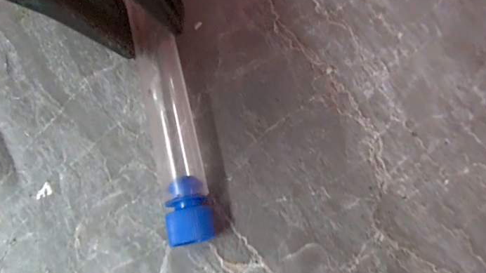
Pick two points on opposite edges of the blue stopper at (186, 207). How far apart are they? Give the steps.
True size ≈ 2.2 cm
Edge pixels: (181, 177), (193, 243)
Size in the image = sqrt((193 - 181)^2 + (243 - 177)^2) = 67 px
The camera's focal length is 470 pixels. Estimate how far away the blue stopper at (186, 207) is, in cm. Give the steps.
Depth = focal length * true size / size in the image = 470 * 2.2 / 67 = 15.4 cm
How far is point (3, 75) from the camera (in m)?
0.18
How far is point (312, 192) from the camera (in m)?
0.18
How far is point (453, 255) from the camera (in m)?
0.17
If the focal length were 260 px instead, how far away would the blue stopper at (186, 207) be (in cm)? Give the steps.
Depth = focal length * true size / size in the image = 260 * 2.2 / 67 = 8.5 cm
